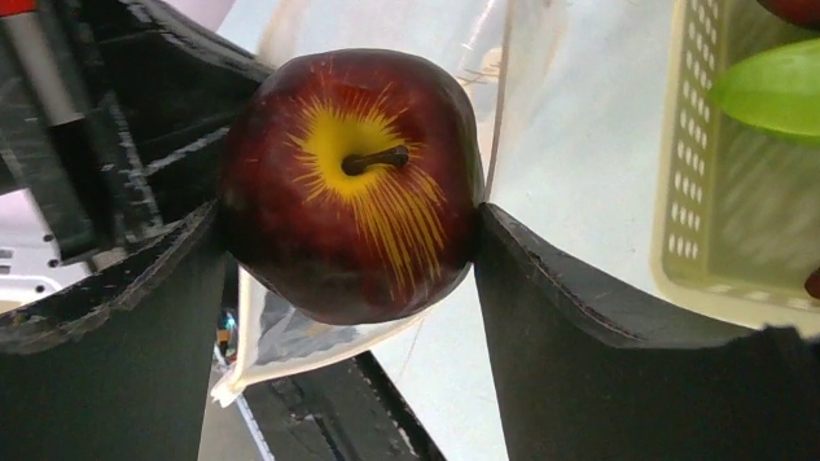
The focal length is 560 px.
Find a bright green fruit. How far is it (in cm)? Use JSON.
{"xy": [812, 91], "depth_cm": 25.2}
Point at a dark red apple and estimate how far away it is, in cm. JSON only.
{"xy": [351, 192], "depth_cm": 12.6}
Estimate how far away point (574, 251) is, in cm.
35.0
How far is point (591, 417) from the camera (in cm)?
7.5
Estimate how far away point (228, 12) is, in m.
0.69
